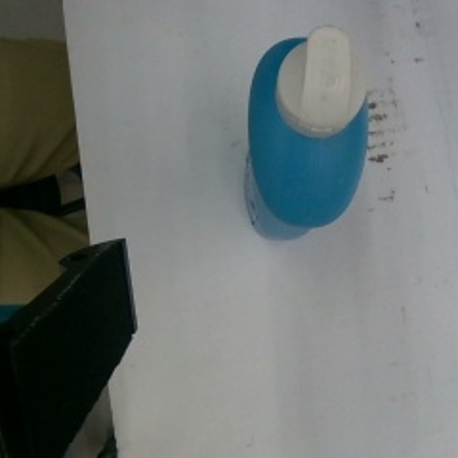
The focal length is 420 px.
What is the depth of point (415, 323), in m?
0.34
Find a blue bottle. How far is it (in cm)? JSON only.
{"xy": [308, 84], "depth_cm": 14.3}
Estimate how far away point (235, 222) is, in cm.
33.2
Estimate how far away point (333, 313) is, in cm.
33.3
